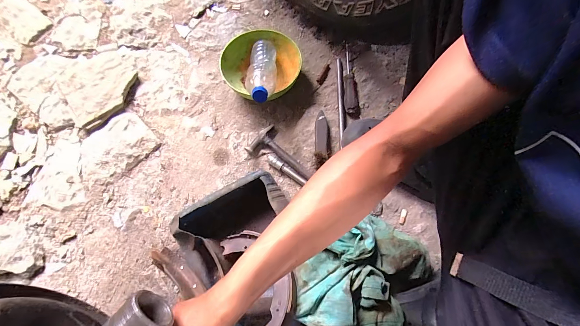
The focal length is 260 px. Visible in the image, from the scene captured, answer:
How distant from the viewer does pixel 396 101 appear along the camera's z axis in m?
0.656

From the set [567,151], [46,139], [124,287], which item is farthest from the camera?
[46,139]

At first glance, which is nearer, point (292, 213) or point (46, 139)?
point (292, 213)

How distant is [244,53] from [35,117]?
1.812 ft

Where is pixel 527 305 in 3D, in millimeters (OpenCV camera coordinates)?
(268, 160, 290)

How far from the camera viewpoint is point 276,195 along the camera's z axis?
1.757ft

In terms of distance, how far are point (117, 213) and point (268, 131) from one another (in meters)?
0.395

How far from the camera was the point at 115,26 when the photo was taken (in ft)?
2.320

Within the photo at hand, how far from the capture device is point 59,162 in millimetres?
624

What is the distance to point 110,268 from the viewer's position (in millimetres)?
566

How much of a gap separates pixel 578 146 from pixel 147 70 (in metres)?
0.810

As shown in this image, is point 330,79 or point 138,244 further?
point 330,79

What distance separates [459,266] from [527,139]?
0.208 meters

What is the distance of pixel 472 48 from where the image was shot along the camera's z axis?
0.676ft

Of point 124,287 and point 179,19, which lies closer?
point 124,287

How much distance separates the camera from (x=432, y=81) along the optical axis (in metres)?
0.251

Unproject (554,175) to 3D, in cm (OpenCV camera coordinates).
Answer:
(22.5, 1.0, 21.9)

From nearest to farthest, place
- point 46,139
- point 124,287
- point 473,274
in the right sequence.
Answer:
point 473,274 < point 124,287 < point 46,139

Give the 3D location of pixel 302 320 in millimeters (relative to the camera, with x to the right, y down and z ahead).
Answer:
(21, 280, 459)

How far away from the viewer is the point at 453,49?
0.238 m

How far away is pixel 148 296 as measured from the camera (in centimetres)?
22.0

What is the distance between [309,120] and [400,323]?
0.452 m

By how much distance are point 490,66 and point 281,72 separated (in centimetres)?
53.0
